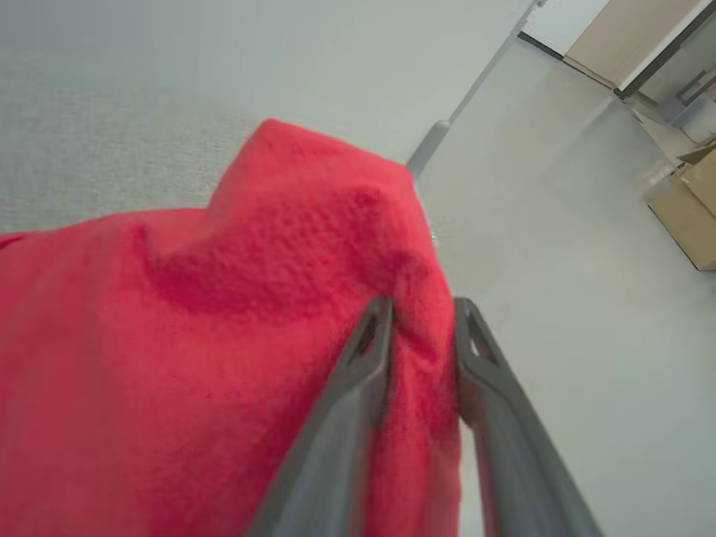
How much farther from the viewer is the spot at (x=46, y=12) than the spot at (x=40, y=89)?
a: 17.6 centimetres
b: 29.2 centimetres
a
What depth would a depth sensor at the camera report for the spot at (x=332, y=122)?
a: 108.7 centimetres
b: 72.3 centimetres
b
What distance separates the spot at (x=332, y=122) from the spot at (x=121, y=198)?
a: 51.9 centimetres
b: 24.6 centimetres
a
